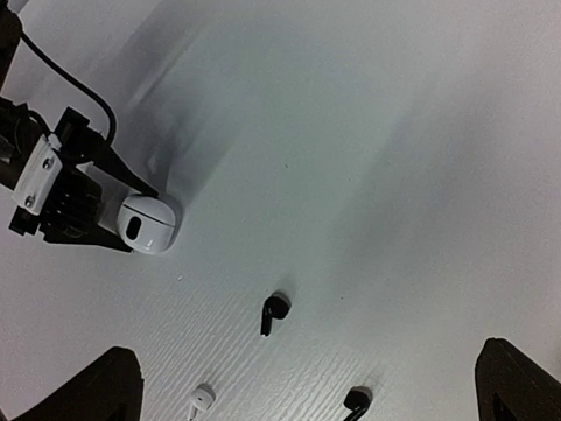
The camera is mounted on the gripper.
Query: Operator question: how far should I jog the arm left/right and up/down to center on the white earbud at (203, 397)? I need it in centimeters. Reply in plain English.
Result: You'd go 8 centimetres left and 19 centimetres down.
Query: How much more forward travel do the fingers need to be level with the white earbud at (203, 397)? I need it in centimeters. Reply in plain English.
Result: 10 centimetres ahead.
